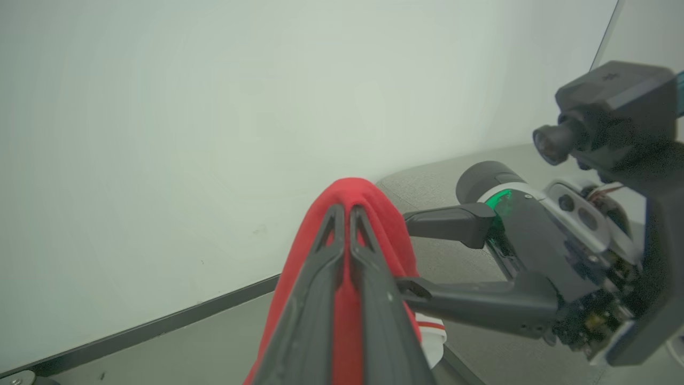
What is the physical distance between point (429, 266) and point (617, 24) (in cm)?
131.9

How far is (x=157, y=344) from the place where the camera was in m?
0.555

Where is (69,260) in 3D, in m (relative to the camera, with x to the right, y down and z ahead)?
(-0.452, 0.094, 0.409)

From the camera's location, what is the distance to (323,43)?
48.0cm

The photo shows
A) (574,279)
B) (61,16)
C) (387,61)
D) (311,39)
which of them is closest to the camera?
(574,279)

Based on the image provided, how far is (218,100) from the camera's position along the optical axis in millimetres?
430

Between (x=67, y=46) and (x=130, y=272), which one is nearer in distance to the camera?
(x=67, y=46)

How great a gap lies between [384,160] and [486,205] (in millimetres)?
553

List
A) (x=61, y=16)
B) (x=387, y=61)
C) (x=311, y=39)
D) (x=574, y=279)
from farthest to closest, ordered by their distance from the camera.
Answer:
1. (x=387, y=61)
2. (x=311, y=39)
3. (x=61, y=16)
4. (x=574, y=279)

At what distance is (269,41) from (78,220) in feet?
1.382

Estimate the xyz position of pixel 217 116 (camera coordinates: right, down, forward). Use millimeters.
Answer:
(-212, -150, 441)

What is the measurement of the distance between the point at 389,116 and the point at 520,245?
0.553 meters

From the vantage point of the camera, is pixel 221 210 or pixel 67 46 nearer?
pixel 67 46

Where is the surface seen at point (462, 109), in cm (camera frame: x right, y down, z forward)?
(37.1, -29.3, 79.4)

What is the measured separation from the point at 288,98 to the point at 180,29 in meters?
0.193

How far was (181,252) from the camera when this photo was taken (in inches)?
20.46

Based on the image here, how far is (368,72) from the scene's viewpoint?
1.845ft

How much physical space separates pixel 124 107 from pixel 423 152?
0.709m

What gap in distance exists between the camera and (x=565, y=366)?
35.3cm

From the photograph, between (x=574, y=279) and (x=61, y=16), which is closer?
(x=574, y=279)

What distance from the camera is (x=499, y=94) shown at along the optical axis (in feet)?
2.833

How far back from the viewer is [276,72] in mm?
459

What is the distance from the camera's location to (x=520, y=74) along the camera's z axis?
0.876m
